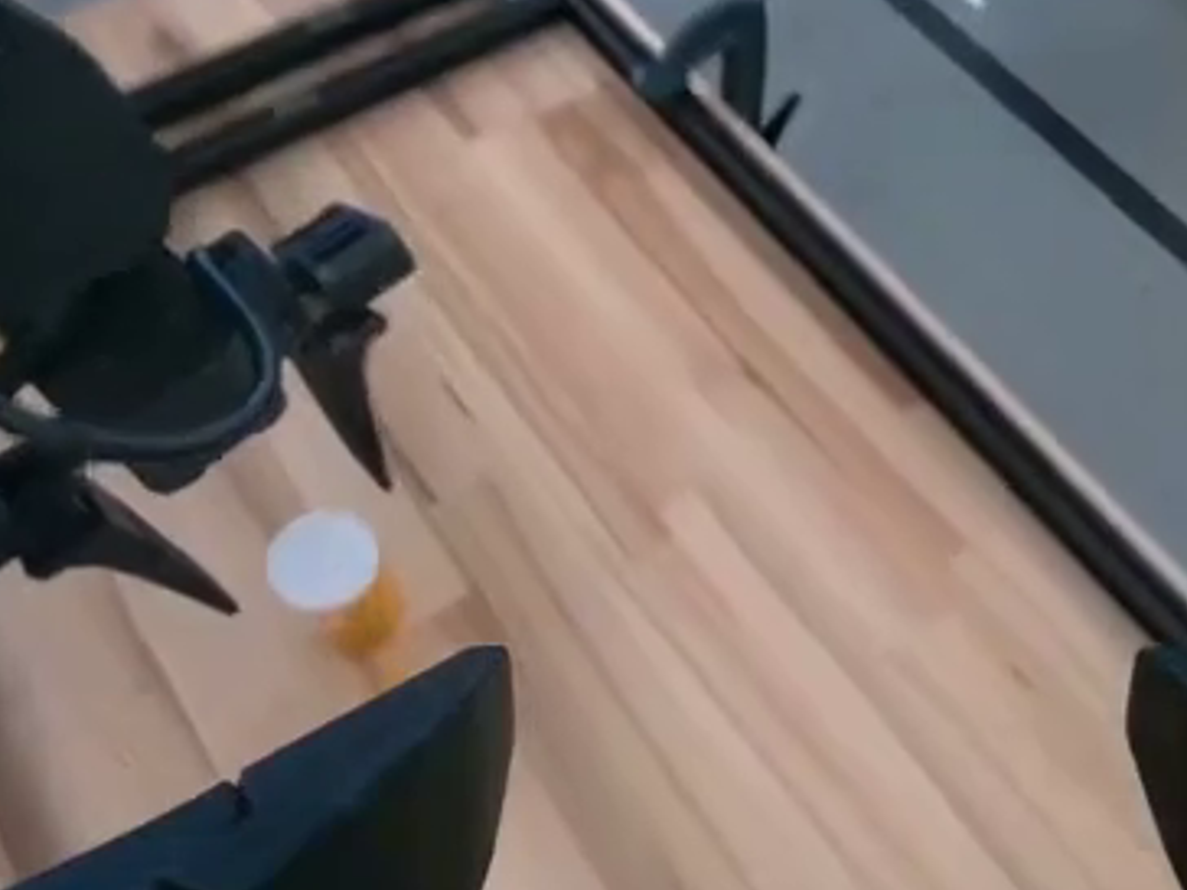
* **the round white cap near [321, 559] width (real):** 4.4 cm.
